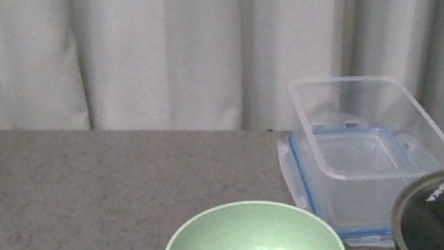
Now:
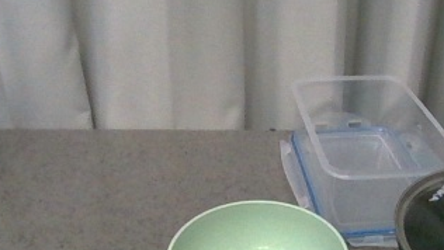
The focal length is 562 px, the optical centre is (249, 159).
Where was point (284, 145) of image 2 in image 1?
[281, 145]
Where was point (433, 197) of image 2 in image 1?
[430, 197]
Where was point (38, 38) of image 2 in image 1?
[36, 39]
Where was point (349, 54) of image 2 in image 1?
[346, 54]
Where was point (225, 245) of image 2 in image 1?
[223, 245]
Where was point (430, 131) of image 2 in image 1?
[427, 131]
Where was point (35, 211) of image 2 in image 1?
[33, 212]
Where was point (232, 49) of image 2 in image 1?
[230, 50]
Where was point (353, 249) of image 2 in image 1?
[350, 249]
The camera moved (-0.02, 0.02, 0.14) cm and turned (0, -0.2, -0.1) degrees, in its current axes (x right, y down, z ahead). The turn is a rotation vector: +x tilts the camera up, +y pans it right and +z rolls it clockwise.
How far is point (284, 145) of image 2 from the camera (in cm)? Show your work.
Match in image 1: (281, 145)
Lens distortion: small
Corrected for the turn = (281, 145) rotated by (0, 0.2, 0.1) degrees = (283, 145)
Disparity in x = 283 − 284 = -1 px, too small to triangulate
Estimated depth ≈ 63.9 cm
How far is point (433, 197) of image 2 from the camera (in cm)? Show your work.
Match in image 1: (430, 197)
Lens distortion: small
Corrected for the turn = (430, 197) rotated by (0, 0.2, 0.1) degrees = (432, 197)
Disparity in x = 432 − 433 = -1 px, too small to triangulate
Estimated depth ≈ 39.2 cm
